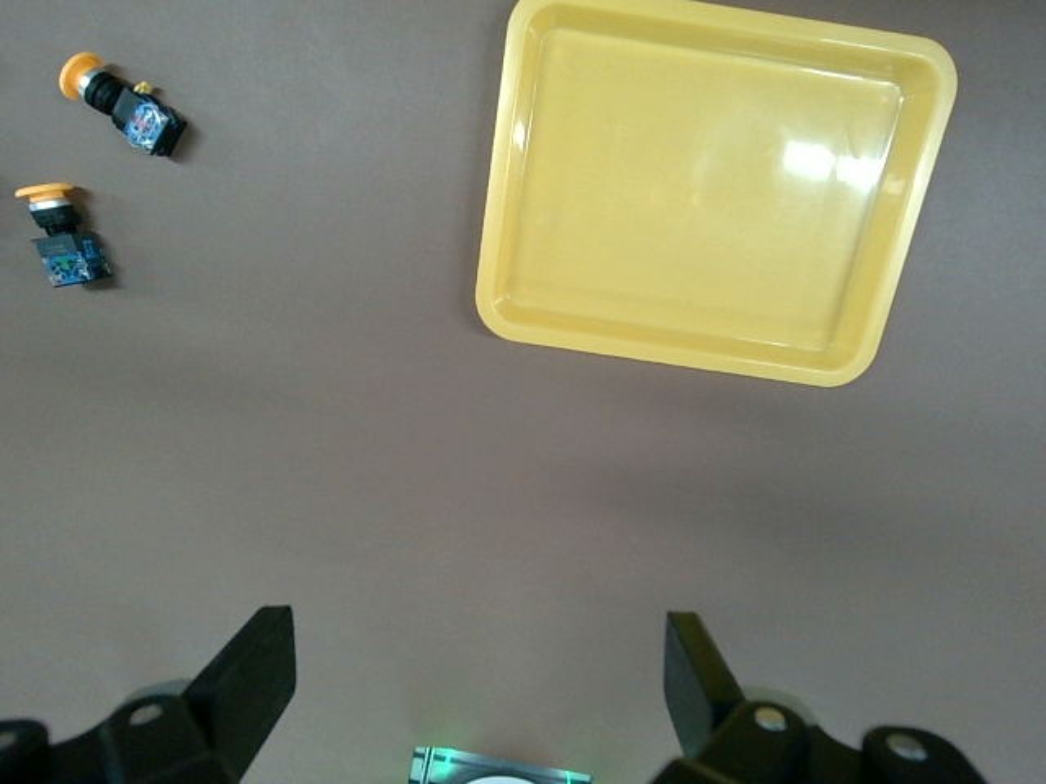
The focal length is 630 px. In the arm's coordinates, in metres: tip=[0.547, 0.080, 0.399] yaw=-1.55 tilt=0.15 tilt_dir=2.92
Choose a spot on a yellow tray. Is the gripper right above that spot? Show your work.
Yellow tray: pixel (710, 170)
Spot straight below the gripper: (526, 344)
Gap right in the picture ≈ 0.149 m
Gap up in the picture ≈ 0.142 m
Picture right, in the arm's axes = (cos(yaw), sin(yaw)) = (cos(-1.55), sin(-1.55)) = (0.021, -1.000)
Picture up, in the arm's axes = (-sin(yaw), cos(yaw)) = (1.000, 0.021)
Move = gap right × picture right + gap up × picture up = 0.149 × (0.021, -1.000) + 0.142 × (1.000, 0.021) = (0.145, -0.146) m
Goal = tip + move = (0.547, 0.080) + (0.145, -0.146) = (0.692, -0.066) m
Distance to move = √(0.145² + (-0.146)²) = 0.206 m
Lined up (within 0.02 m)? 0.206 ≥ 0.02, so no
